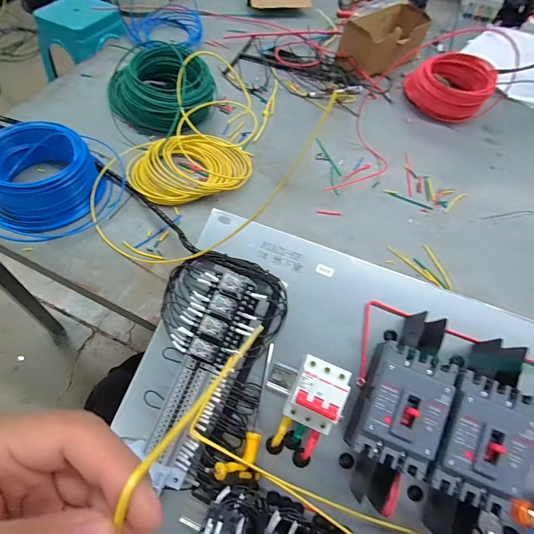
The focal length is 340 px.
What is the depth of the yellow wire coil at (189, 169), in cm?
62.5
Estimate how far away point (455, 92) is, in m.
0.738
